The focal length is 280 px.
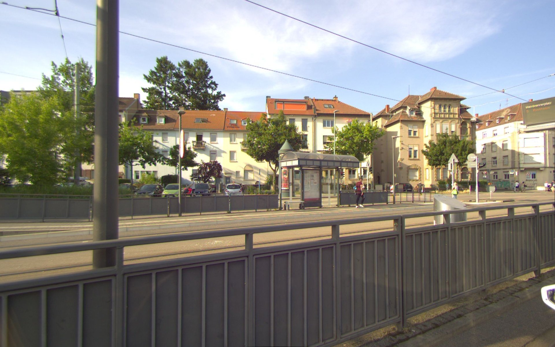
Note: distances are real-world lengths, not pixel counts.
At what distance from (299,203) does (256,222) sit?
18.0 ft

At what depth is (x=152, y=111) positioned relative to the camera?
1984 inches

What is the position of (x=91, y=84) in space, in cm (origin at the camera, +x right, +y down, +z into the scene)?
(-88, -41, 133)

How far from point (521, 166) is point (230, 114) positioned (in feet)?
205

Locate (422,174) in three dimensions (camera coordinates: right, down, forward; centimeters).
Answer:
(2592, -19, 5159)

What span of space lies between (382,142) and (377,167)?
485 cm

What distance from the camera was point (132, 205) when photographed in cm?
1191

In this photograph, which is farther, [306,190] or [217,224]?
[306,190]

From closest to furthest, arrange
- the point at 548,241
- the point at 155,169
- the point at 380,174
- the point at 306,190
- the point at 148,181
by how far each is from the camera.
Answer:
1. the point at 548,241
2. the point at 306,190
3. the point at 148,181
4. the point at 155,169
5. the point at 380,174

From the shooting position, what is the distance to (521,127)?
7.92 meters

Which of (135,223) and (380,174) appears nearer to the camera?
(135,223)

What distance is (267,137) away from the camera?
36.3 metres

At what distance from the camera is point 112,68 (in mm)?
1426

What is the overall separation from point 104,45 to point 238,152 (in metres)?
47.5

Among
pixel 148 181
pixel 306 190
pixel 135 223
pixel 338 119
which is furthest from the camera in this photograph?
pixel 338 119

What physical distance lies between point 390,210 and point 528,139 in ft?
216

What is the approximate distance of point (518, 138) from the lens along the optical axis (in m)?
61.0

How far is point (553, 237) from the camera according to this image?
14.1ft

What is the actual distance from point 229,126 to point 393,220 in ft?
132

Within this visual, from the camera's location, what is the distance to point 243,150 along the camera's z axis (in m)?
48.4

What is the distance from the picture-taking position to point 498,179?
65.8 metres

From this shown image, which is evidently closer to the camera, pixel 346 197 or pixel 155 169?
pixel 346 197

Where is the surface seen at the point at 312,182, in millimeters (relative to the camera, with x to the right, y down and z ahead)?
(1884, 385, 16600)
